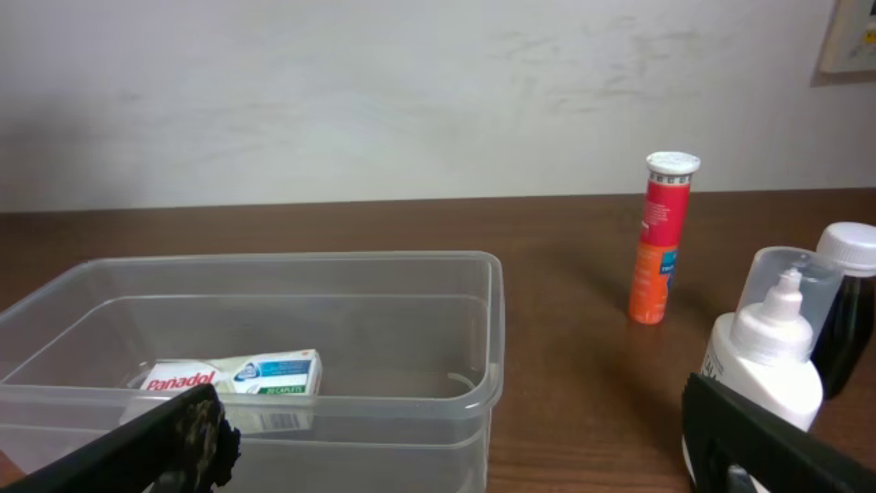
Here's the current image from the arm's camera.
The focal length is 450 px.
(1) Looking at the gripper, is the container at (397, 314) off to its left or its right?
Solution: I'd say left.
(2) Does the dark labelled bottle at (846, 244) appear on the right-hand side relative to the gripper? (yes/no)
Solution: Yes
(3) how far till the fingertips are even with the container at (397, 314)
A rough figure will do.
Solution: The container at (397, 314): 8 inches.
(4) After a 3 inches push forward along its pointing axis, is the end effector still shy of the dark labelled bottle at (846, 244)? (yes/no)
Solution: Yes
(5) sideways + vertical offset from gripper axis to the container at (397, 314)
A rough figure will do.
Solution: You'd move 1 inch left and 4 inches down.
